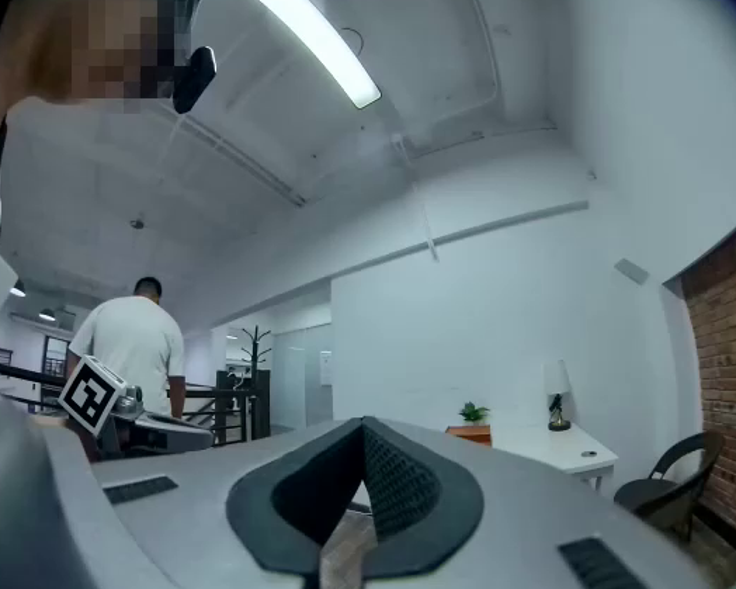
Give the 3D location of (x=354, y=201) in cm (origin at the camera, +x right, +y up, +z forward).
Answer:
(-14.3, 102.3, 224.9)

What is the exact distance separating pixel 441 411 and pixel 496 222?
1401mm

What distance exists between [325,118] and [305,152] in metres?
0.469

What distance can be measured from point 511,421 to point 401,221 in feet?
5.701

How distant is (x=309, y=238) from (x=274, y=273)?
2.272ft

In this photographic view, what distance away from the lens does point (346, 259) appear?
80.45 inches

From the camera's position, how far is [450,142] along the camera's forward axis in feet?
5.882

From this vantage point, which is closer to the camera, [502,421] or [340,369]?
[502,421]

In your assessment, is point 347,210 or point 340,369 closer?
point 340,369

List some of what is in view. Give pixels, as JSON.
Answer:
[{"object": "desk", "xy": [561, 446]}]

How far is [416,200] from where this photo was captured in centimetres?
182.2

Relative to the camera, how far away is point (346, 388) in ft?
5.501

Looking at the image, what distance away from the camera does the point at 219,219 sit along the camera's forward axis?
9.974ft

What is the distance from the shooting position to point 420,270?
166.4 cm

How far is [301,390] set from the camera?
4.271m

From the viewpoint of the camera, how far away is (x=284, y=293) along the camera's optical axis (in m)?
2.441

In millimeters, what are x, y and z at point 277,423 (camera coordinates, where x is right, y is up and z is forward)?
(-2223, -3132, 4356)

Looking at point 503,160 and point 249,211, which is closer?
point 503,160
